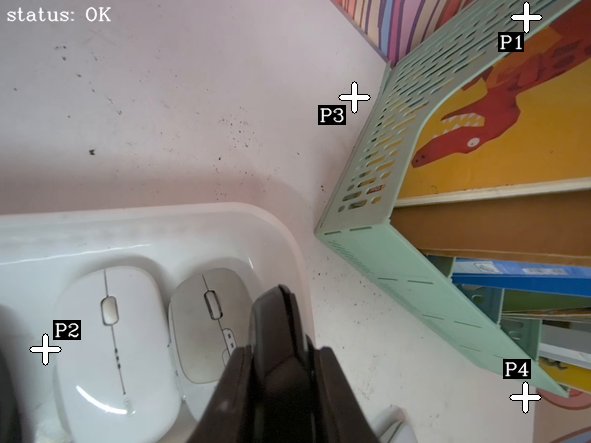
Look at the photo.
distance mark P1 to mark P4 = 51 cm.
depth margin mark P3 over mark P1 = 12 cm.
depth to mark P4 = 42 cm.
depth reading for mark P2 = 15 cm.
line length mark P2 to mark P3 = 35 cm.
